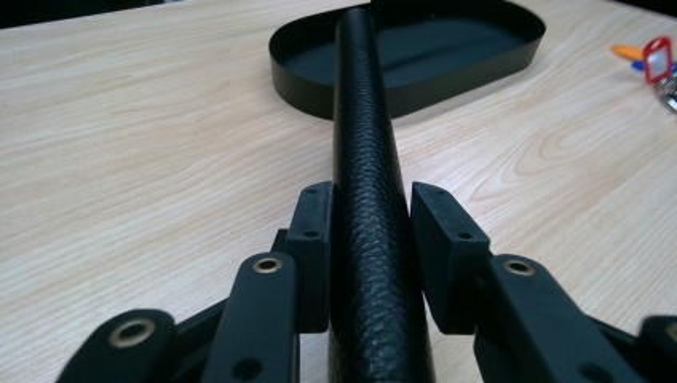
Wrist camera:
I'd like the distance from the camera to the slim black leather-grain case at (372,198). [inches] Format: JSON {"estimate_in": 3.8}
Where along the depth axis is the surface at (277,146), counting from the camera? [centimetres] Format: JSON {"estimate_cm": 25.2}
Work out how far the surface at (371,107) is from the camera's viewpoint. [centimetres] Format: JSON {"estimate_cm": 15.1}
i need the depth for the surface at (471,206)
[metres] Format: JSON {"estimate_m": 0.216}
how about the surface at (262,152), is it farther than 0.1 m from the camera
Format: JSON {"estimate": true}
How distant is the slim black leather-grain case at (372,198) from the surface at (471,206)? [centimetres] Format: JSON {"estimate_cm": 13.9}
